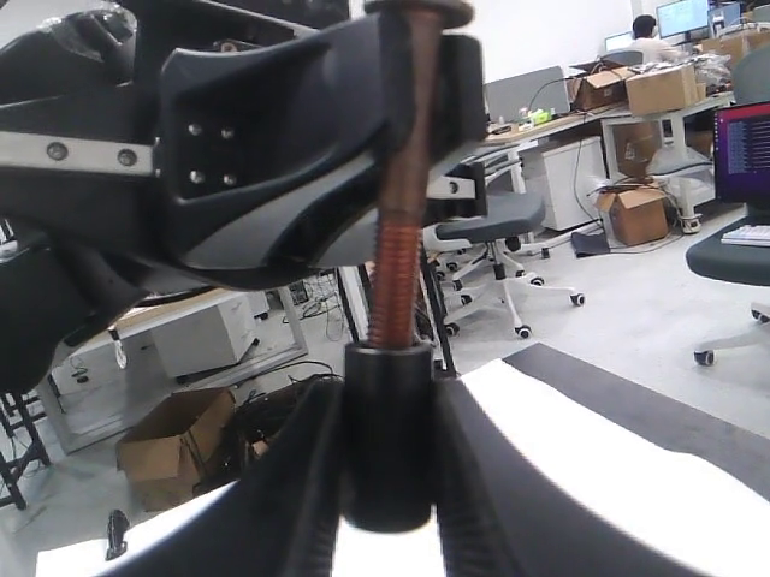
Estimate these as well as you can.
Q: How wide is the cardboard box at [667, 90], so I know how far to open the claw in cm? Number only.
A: 18
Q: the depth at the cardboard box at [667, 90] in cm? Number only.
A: 285
